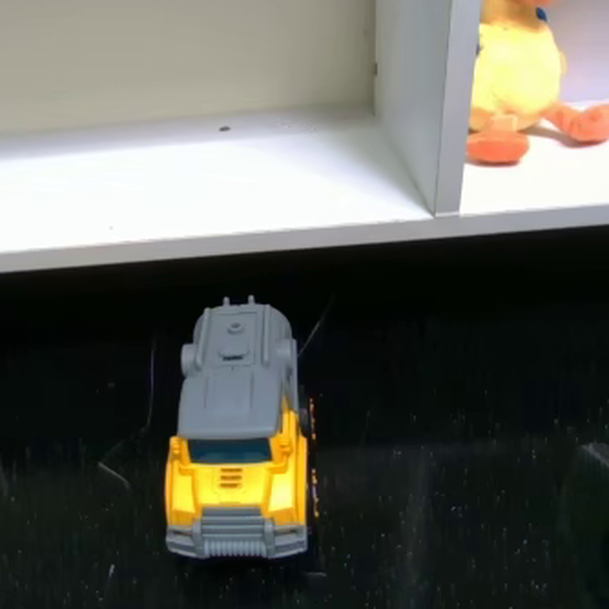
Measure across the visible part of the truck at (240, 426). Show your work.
Physical span ~ 11.0 cm
Opposite edges: (240, 305), (240, 557)
Apparent span = 557 - 305 = 252 px
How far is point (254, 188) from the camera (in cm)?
34.1
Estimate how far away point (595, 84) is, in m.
0.413
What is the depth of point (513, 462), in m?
0.284
